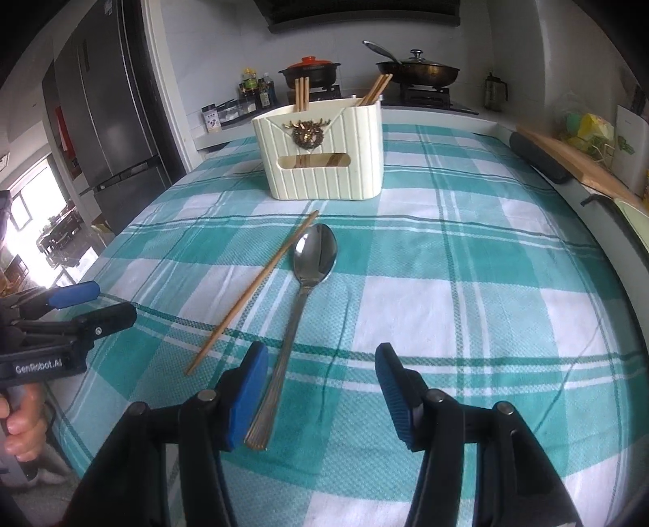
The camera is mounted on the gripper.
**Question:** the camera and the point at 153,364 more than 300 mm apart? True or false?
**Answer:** false

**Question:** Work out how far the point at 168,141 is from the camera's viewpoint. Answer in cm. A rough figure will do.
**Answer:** about 70 cm

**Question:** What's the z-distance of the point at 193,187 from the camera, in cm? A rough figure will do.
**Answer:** about 48 cm

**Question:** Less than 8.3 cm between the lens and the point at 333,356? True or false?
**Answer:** false

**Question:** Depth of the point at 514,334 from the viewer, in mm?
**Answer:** about 152 mm

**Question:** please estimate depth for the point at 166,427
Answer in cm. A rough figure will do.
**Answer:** about 6 cm

